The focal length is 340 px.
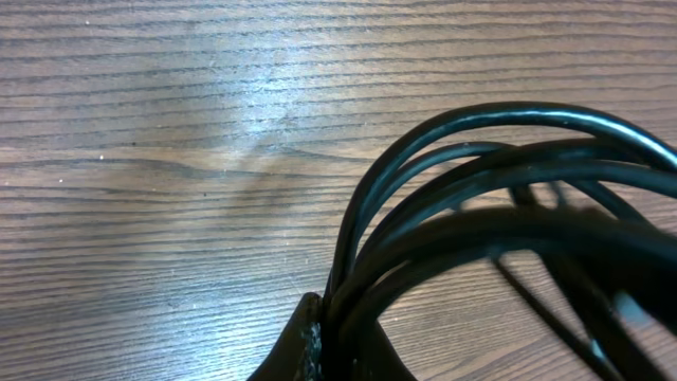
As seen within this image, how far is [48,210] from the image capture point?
154 millimetres

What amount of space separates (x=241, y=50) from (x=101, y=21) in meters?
0.061

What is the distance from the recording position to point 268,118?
0.183 metres

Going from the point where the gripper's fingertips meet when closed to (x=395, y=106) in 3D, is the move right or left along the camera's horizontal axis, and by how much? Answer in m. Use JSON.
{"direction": "right", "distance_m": 0.035}

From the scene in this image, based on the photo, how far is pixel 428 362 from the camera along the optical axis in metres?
0.250

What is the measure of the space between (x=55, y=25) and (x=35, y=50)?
1.3 centimetres

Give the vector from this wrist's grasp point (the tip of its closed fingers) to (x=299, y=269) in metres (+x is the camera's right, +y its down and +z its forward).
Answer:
(-0.022, 0.012, 0.107)

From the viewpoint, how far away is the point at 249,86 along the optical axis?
0.177 meters

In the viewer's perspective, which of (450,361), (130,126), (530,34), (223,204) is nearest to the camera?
(130,126)

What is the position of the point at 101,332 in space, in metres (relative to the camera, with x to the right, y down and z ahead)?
(-0.119, 0.071, 0.170)

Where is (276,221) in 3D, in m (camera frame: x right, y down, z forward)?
(-0.035, 0.017, 0.193)

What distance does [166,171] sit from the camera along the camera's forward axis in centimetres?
16.9

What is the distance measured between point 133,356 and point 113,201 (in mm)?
82

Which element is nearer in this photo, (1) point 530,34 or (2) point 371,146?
(2) point 371,146

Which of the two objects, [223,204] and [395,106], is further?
[395,106]

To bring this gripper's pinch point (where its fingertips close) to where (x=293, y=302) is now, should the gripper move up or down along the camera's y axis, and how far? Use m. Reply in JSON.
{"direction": "down", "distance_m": 0.032}

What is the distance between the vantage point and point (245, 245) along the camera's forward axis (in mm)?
189

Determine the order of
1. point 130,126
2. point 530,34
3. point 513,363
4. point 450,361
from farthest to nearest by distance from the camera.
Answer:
point 513,363 > point 450,361 > point 530,34 > point 130,126

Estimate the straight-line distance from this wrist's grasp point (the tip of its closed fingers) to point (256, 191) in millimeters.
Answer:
107

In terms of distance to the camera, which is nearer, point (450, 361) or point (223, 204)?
point (223, 204)

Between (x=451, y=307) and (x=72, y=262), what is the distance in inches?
9.11

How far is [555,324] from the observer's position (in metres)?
0.297

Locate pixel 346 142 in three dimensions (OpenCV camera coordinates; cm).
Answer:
(0.4, -2.8, 20.1)

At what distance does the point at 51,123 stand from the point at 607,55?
366mm

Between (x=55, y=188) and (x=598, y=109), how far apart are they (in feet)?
1.198

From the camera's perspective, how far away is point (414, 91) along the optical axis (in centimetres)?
21.1

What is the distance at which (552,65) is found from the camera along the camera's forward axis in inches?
9.79
